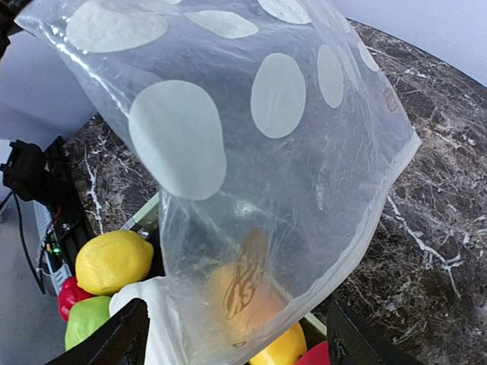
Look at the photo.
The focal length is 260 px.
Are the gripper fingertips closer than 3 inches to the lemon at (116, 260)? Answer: Nope.
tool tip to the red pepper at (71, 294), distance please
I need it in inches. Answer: 9 inches.
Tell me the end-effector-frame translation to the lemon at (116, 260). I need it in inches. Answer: Left: 4 inches, down: 3 inches and forward: 4 inches.
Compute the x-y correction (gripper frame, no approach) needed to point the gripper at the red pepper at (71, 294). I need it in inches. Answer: Left: 7 inches and down: 4 inches.
